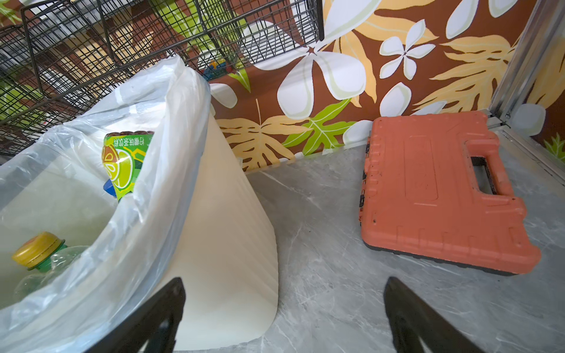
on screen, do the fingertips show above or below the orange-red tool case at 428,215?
In the photo, the fingertips are below the orange-red tool case at 428,215.
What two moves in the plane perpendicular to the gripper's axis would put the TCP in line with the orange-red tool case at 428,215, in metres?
Move the gripper 0.208 metres right and 0.085 metres down.
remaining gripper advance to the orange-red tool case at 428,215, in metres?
Around 0.168 metres to go.
